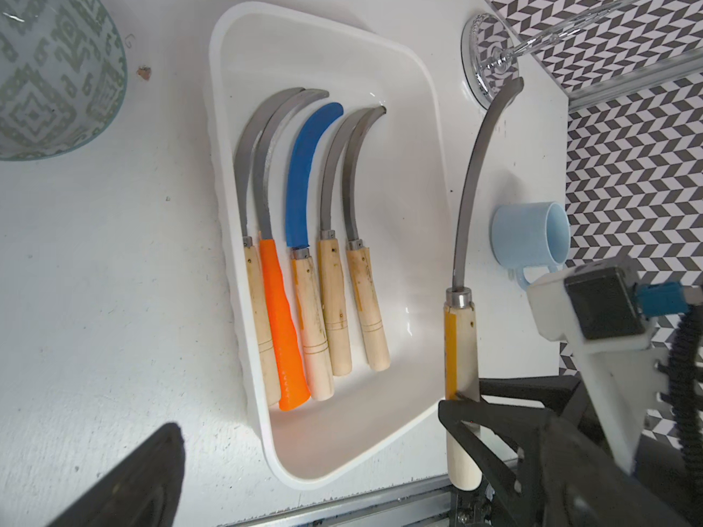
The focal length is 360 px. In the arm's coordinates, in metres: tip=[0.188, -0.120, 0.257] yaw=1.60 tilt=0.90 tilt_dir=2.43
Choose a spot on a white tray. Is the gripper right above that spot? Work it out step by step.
White tray: pixel (401, 193)
Spot straight below the gripper: (138, 329)
Gap right in the picture ≈ 0.277 m
Gap up in the picture ≈ 0.134 m
Picture right, in the arm's axes = (cos(yaw), sin(yaw)) = (cos(1.60), sin(1.60)) = (-0.029, 1.000)
Picture up, in the arm's axes = (-sin(yaw), cos(yaw)) = (-1.000, -0.029)
Move = gap right · picture right + gap up · picture up = 0.277 · (-0.029, 1.000) + 0.134 · (-1.000, -0.029) = (-0.142, 0.273) m
New position = tip + move = (0.188, -0.120) + (-0.142, 0.273) = (0.046, 0.153) m
Distance to move = √((-0.142)² + 0.273²) = 0.308 m
Lined up (within 0.02 m)? 0.308 ≥ 0.02, so no
